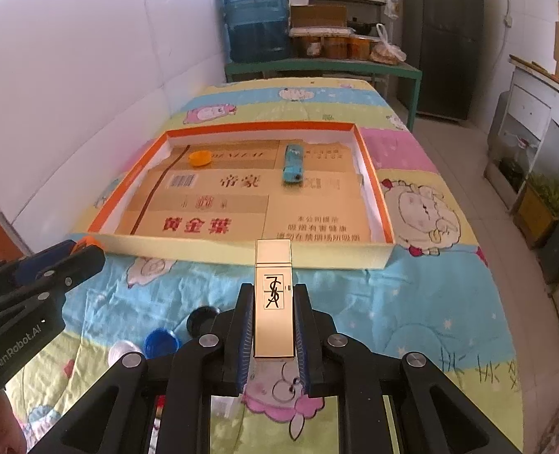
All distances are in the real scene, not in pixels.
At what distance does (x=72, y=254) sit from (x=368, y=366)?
0.166 m

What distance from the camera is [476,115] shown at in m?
1.572

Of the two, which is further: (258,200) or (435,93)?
(435,93)

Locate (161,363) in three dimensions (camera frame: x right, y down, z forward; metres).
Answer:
(-0.038, 0.045, 0.068)

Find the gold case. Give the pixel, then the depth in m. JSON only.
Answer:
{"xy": [274, 297], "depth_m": 0.113}

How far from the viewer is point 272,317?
108mm

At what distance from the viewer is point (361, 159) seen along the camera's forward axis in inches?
11.75

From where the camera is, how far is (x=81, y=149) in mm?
281

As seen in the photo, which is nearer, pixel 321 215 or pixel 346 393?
pixel 346 393

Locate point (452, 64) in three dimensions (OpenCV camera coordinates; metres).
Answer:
(1.333, -1.243, 1.317)

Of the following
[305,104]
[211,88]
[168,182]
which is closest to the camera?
[168,182]

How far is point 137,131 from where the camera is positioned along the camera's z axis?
41.4 centimetres

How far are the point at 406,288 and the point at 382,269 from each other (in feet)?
0.091

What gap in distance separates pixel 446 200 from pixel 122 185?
40.3cm

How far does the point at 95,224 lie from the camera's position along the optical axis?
0.746 feet

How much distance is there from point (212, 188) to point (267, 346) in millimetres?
224

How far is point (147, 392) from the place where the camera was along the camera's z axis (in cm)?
6.0

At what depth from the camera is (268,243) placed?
0.426 feet
